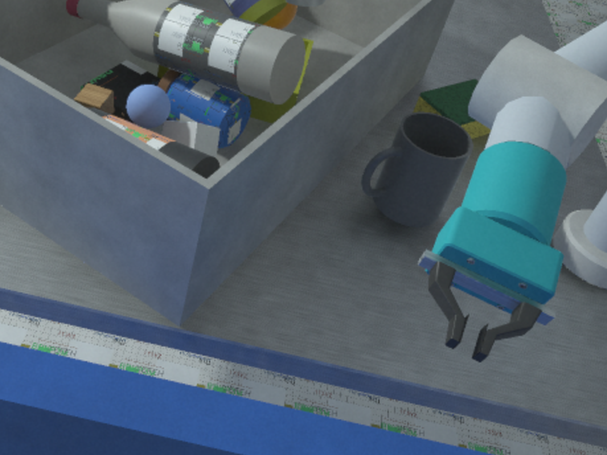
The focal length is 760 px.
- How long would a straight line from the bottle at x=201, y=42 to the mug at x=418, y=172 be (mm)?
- About 268 millimetres.
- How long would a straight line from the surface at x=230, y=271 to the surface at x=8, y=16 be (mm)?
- About 408 millimetres.
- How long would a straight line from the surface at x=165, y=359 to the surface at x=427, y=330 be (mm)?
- About 1030 millimetres.
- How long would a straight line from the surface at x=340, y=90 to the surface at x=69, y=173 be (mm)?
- About 280 millimetres.
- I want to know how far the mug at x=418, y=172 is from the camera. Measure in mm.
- About 813 millimetres.
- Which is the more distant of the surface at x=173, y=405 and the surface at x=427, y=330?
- The surface at x=427, y=330.
